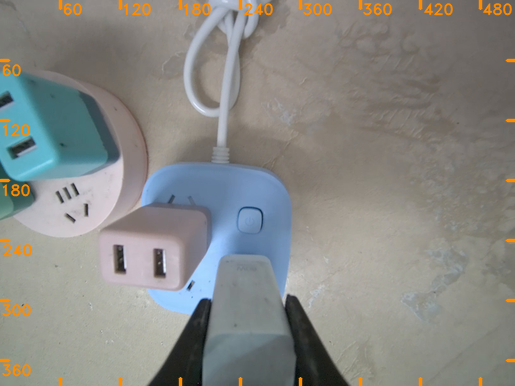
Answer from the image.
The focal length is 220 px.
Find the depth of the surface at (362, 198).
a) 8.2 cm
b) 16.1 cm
b)
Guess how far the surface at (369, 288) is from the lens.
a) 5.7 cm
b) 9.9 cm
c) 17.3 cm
c)
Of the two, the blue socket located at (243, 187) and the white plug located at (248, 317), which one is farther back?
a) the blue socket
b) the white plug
a)
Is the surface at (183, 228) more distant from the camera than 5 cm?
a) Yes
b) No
a)
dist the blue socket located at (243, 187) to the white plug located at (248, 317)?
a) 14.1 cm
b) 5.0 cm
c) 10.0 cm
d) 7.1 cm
d)
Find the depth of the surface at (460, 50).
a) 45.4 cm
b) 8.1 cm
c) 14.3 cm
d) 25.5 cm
c)
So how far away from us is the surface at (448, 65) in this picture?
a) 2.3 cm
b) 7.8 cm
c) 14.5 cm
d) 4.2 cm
c)
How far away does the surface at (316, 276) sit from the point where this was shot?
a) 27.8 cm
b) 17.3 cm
b)
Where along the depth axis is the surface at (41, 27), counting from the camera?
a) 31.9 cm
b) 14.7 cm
b)
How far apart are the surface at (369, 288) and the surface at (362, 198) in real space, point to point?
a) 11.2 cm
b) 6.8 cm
b)
